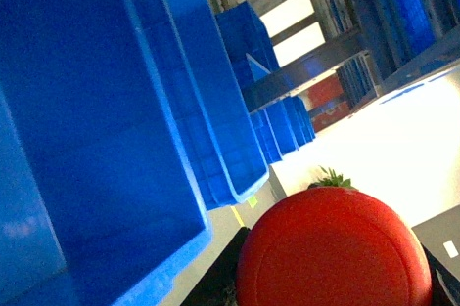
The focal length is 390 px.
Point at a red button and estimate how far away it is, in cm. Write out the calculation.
Position in the image: (335, 275)
Edge pixels: (237, 285), (431, 285)
Span in the image = 431 - 237 = 194 px
Actual span ≈ 3.7 cm
Depth = focal length * actual span / span in the image = 390 * 3.7 / 194 = 7.4 cm
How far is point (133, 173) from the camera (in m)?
0.402
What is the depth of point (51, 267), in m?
0.396
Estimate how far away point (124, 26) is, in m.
0.391
